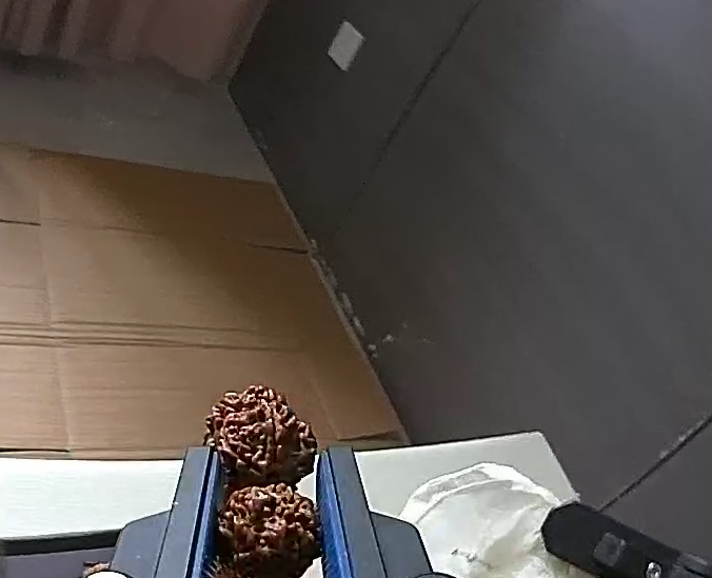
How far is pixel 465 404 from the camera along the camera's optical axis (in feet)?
3.283

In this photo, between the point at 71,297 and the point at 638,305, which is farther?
the point at 71,297

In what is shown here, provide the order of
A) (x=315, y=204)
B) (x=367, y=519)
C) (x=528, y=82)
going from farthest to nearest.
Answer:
(x=315, y=204)
(x=528, y=82)
(x=367, y=519)

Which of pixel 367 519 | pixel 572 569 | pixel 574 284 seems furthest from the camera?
pixel 574 284

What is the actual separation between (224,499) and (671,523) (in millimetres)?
770

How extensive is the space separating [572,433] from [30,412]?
0.727m

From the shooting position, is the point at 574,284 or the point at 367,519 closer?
the point at 367,519

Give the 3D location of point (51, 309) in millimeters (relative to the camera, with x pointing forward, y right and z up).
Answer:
(895, -454, -30)

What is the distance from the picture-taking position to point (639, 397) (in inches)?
30.30

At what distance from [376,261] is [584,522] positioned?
40.13 inches

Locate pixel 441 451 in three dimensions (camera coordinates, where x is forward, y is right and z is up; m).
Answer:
(0.422, 0.059, -0.107)

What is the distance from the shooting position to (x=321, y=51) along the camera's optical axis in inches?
54.40

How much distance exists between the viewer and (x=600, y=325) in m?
0.827

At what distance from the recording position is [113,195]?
3.810ft

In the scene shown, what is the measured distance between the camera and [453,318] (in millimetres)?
1036

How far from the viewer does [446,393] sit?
103.6cm

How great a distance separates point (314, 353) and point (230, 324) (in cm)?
15.9

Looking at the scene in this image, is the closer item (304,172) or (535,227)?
(535,227)

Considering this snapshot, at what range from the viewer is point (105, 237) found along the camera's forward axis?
1069 millimetres

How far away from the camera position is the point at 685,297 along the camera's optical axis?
733mm

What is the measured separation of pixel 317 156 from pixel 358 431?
24.12 inches

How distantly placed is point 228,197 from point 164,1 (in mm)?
530

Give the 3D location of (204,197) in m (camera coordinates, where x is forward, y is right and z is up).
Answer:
(1.311, -0.310, 0.191)
